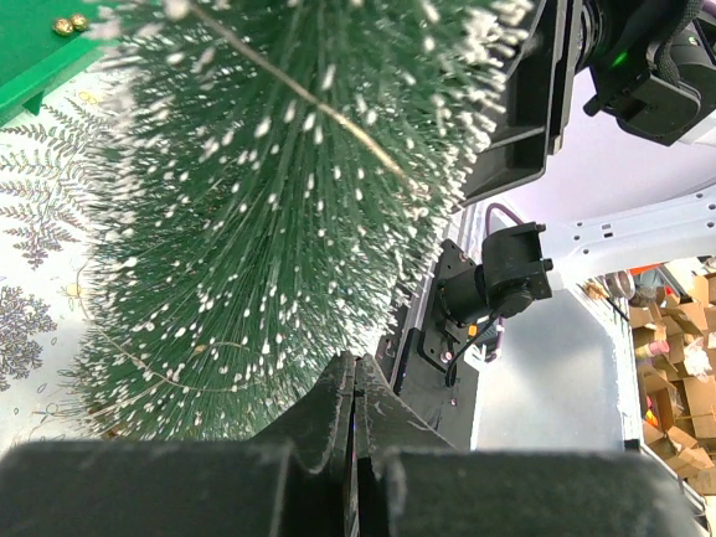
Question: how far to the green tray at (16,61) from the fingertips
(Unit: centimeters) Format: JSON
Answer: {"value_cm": 41.1}

